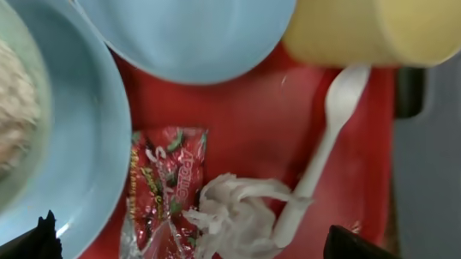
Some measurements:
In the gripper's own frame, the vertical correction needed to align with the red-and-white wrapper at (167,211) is 4.9 centimetres down.
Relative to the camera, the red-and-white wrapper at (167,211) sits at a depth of 18.3 centimetres.
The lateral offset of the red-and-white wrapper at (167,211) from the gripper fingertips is 1.6 centimetres left.
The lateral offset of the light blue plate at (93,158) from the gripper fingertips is 5.9 centimetres left.
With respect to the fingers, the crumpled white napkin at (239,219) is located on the right.
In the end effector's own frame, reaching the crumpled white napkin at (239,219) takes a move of 3.5 centimetres right, 6.6 centimetres down and 8.4 centimetres forward.
